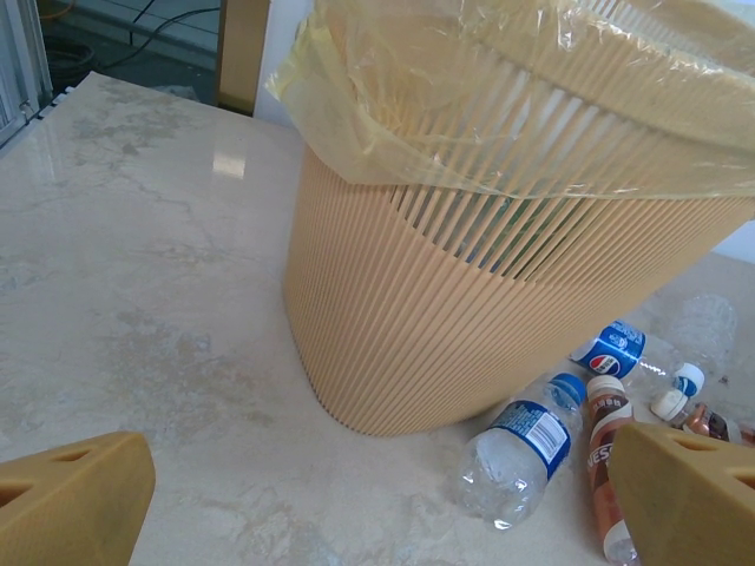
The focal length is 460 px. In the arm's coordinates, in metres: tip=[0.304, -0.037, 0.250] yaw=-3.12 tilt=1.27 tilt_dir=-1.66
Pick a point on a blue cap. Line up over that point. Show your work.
Blue cap: at (570, 383)
Going straight down, the gripper lands: below the image
Error right in the image ≈ 0.240 m
Error up in the image ≈ 0.179 m
Image right, in the arm's axes = (cos(yaw), sin(yaw)) = (cos(-3.12), sin(-3.12)) = (-1.000, -0.022)
Image up, in the arm's axes = (-sin(yaw), cos(yaw)) = (0.022, -1.000)
Move = error right × image right + error up × image up = 0.240 × (-1.000, -0.022) + 0.179 × (0.022, -1.000) = (-0.236, -0.184) m
Target = tip + move = (0.304, -0.037) + (-0.236, -0.184) = (0.068, -0.221) m
Length of the move = √((-0.236)² + (-0.184)²) = 0.299 m
Lined up to begin with (within 0.02 m)? 0.299 ≥ 0.02, so no
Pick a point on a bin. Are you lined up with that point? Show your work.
Bin: at (523, 162)
Going straight down, the gripper lands: below the image
Error right in the image ≈ 0.044 m
Error up in the image ≈ 0.099 m
Image right, in the arm's axes = (cos(yaw), sin(yaw)) = (cos(-3.12), sin(-3.12)) = (-1.000, -0.022)
Image up, in the arm's axes = (-sin(yaw), cos(yaw)) = (0.022, -1.000)
Move = error right × image right + error up × image up = 0.044 × (-1.000, -0.022) + 0.099 × (0.022, -1.000) = (-0.042, -0.100) m
Target = tip + move = (0.304, -0.037) + (-0.042, -0.100) = (0.262, -0.137) m
Length of the move = √((-0.042)² + (-0.100)²) = 0.108 m
Lined up (within 0.02 m)? 0.108 ≥ 0.02, so no
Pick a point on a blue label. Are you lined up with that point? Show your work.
Blue label: at (525, 419)
Going straight down, the gripper lands: below the image
Error right in the image ≈ 0.176 m
Error up in the image ≈ 0.128 m
Image right, in the arm's axes = (cos(yaw), sin(yaw)) = (cos(-3.12), sin(-3.12)) = (-1.000, -0.022)
Image up, in the arm's axes = (-sin(yaw), cos(yaw)) = (0.022, -1.000)
Move = error right × image right + error up × image up = 0.176 × (-1.000, -0.022) + 0.128 × (0.022, -1.000) = (-0.173, -0.132) m
Target = tip + move = (0.304, -0.037) + (-0.173, -0.132) = (0.131, -0.169) m
Length of the move = √((-0.173)² + (-0.132)²) = 0.218 m
Lined up (within 0.02 m)? 0.218 ≥ 0.02, so no
